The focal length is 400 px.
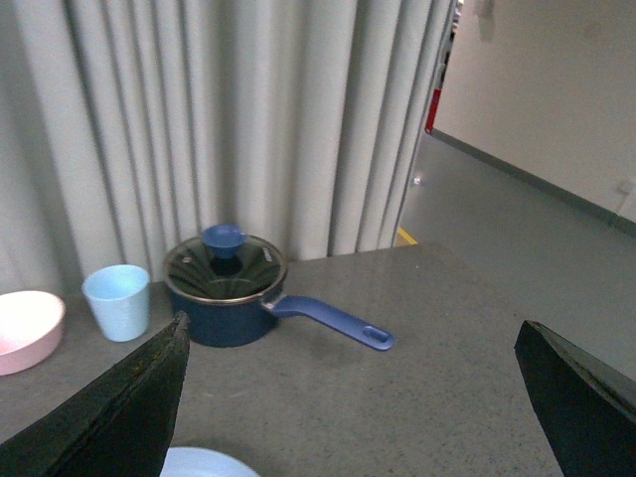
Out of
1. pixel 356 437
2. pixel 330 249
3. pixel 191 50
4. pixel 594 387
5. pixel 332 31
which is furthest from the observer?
pixel 330 249

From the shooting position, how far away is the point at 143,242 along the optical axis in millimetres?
597

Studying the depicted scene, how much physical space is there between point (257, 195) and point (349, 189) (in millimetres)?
170

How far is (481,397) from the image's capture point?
1.639ft

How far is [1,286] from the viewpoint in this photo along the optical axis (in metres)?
0.54

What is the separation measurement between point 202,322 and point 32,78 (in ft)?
1.15

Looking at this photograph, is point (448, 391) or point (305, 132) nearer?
point (448, 391)

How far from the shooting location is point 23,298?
526mm

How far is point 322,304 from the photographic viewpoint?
482mm

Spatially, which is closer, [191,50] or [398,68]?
[191,50]

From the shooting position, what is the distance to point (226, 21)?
51.5 centimetres

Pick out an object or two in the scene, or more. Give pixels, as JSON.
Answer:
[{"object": "light blue plate", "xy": [204, 463]}, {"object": "lidded dark blue saucepan", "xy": [227, 288]}]

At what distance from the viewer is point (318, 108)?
2.003 feet

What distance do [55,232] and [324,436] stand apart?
46.7 centimetres

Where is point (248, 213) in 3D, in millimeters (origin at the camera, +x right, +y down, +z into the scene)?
(-115, -50, 659)

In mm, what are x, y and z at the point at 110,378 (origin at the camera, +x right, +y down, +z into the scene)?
(-40, 26, 76)

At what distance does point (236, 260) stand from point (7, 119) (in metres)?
0.32

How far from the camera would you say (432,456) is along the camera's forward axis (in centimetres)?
42.4
